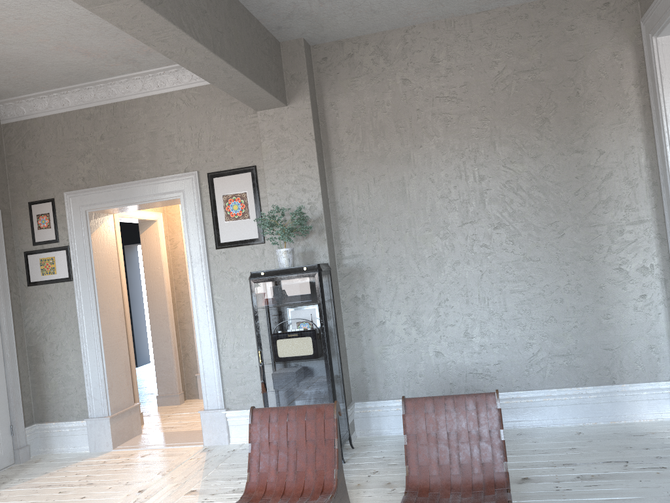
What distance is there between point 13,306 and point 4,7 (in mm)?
2867

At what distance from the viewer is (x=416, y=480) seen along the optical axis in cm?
287

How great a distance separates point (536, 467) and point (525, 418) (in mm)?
855

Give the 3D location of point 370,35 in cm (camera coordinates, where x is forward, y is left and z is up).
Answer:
(479, -8, 178)

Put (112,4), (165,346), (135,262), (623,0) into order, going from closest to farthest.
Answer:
(112,4) → (623,0) → (165,346) → (135,262)

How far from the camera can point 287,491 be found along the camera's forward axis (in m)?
2.98

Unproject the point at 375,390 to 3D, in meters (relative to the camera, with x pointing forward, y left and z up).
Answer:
(4.81, -0.13, -1.15)

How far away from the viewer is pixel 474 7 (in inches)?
178

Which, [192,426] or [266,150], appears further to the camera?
[192,426]

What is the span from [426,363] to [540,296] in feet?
3.47

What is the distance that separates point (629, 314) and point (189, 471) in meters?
3.57

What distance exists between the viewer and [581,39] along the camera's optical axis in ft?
14.6

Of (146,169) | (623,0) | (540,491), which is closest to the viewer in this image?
(540,491)

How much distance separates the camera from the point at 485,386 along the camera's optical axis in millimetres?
4627

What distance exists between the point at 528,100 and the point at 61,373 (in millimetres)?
4802

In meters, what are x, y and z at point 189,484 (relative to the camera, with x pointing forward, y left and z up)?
(4.18, 1.23, -1.68)

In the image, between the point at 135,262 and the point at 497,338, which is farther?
the point at 135,262

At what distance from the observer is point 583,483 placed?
340cm

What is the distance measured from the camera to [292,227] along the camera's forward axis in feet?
15.3

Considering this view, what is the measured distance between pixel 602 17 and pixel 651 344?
8.23 ft

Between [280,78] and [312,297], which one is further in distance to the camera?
[280,78]

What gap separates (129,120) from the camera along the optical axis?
17.2 feet

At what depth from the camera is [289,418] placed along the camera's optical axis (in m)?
3.15
